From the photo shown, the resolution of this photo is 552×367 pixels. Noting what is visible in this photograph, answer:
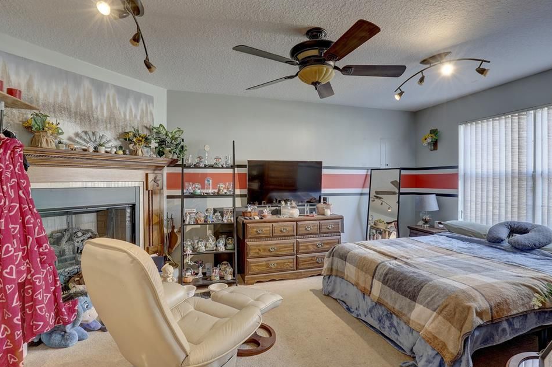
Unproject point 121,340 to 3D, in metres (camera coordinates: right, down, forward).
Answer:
(-0.86, 0.87, 1.52)

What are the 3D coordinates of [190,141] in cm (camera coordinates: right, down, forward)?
(-124, -61, 394)

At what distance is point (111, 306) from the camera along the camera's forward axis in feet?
4.61

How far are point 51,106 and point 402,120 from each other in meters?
5.22

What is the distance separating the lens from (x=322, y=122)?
458cm

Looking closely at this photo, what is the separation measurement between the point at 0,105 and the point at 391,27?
3.08 metres

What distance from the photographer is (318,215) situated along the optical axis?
13.7 feet

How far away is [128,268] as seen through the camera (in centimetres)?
125

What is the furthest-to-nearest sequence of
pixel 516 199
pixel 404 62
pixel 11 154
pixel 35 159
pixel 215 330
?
1. pixel 516 199
2. pixel 404 62
3. pixel 35 159
4. pixel 11 154
5. pixel 215 330

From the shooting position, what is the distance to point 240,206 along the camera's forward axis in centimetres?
413

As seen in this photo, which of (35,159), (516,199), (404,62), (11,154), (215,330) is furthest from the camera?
(516,199)

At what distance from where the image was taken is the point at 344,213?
4.77m

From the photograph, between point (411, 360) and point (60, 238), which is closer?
point (411, 360)

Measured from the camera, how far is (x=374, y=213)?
4.69m

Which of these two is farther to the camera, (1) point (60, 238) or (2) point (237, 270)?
(2) point (237, 270)

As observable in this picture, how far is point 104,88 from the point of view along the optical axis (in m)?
3.11

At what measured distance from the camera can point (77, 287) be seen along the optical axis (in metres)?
2.73

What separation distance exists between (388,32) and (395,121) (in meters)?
2.98

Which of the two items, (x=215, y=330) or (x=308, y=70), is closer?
(x=215, y=330)

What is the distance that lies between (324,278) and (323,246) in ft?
2.42

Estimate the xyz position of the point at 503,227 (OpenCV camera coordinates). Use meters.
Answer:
(2.62, 0.51, 3.07)

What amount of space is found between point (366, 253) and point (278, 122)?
2484mm

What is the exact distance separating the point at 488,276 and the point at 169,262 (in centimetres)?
343
